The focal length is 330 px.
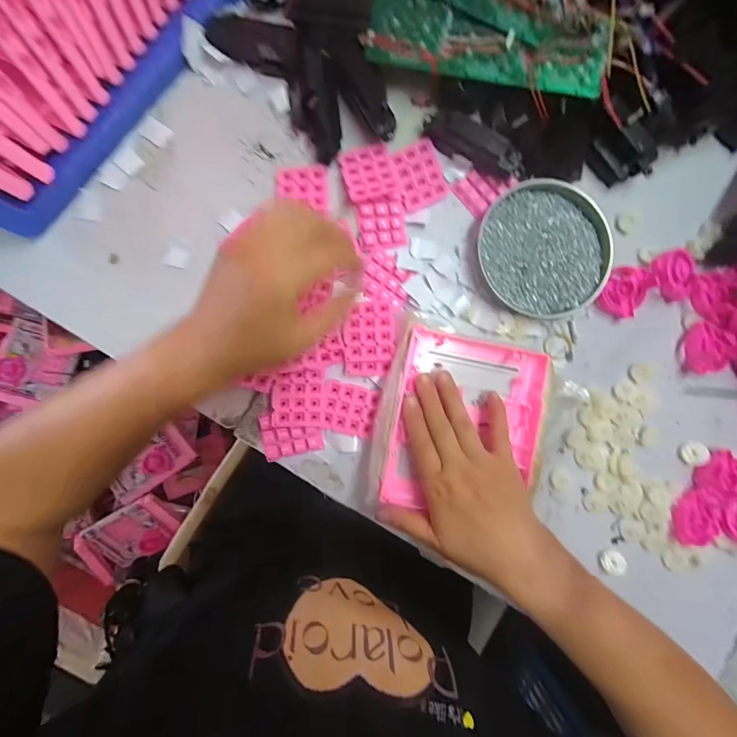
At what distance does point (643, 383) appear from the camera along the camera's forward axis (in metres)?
0.364

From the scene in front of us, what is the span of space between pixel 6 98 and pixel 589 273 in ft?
1.730

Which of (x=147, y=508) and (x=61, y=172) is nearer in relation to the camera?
(x=61, y=172)

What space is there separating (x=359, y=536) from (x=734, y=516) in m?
0.403

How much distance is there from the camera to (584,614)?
0.834ft

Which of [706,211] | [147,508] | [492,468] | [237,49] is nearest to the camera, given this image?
[492,468]

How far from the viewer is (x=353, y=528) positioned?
0.426 meters

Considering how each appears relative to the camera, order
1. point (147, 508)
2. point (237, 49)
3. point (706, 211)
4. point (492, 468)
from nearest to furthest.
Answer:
1. point (492, 468)
2. point (237, 49)
3. point (706, 211)
4. point (147, 508)

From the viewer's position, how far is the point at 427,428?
30.1 centimetres

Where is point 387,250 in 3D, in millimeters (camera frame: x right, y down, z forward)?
(19, -121, 341)

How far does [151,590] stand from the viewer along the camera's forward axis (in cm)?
40.5

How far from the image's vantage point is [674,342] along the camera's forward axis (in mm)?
369

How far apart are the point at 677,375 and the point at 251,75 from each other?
55.4 centimetres

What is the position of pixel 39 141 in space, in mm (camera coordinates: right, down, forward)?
(-285, -196, 281)

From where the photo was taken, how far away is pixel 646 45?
11.36 inches

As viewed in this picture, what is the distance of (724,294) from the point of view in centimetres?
35.2

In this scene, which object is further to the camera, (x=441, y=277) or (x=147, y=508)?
(x=147, y=508)

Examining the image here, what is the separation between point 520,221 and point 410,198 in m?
0.117

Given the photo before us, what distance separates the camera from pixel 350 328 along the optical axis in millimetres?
331

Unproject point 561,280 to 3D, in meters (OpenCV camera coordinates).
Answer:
(0.200, -0.092, 0.350)

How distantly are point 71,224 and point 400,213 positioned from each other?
326mm

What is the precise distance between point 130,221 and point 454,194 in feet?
1.094

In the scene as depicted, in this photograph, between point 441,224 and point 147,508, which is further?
point 147,508
